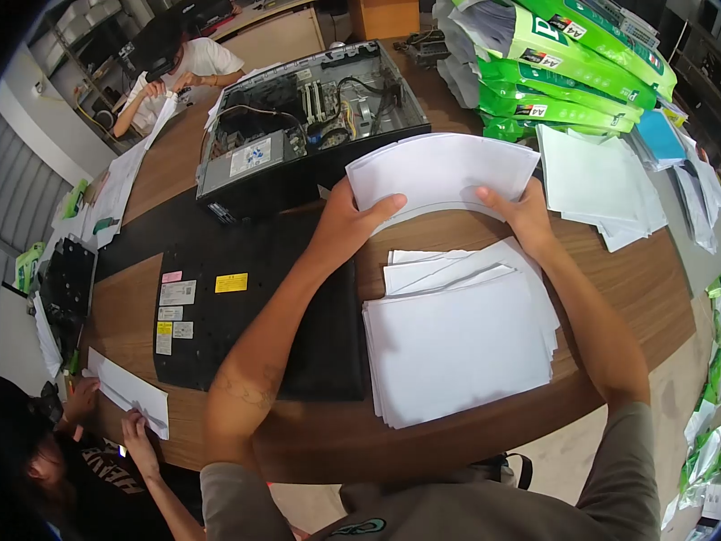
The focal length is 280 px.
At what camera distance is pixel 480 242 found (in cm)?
35.8

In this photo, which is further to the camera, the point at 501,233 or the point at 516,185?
the point at 501,233

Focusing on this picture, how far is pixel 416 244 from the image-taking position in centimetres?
37.4

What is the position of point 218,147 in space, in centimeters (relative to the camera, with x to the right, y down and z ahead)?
(-28.2, -23.4, 44.8)

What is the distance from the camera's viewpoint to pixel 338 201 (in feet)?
0.973

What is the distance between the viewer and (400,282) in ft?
1.173

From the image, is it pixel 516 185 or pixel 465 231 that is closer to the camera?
pixel 516 185

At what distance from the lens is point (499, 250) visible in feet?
1.136

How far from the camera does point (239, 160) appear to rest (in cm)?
37.3

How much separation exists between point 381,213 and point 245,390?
0.812 ft

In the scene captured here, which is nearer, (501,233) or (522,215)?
(522,215)

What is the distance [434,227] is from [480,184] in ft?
0.307

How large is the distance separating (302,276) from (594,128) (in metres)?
0.560

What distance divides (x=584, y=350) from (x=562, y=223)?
0.654 feet

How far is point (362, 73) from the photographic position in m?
0.541

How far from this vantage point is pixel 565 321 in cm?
29.1

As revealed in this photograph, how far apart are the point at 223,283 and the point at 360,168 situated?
26.3cm

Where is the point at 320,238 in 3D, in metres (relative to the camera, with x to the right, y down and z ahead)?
(-0.044, -0.035, 0.298)

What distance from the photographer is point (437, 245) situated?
36.8 centimetres

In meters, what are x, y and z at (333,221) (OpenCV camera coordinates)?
(-0.029, -0.053, 0.298)

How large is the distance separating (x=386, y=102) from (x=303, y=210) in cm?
27.9
